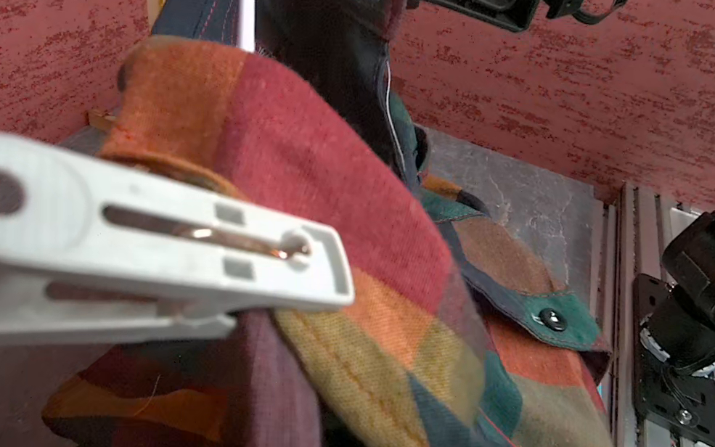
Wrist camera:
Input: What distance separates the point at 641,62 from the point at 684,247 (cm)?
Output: Roughly 34.0 centimetres.
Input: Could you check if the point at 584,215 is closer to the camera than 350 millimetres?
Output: nope
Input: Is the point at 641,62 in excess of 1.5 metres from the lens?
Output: nope
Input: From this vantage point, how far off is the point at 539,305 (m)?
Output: It's 0.215 metres away.
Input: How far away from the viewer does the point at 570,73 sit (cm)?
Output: 77.6 centimetres or so.
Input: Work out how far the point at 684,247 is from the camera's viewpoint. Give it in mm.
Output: Maybe 506 millimetres.
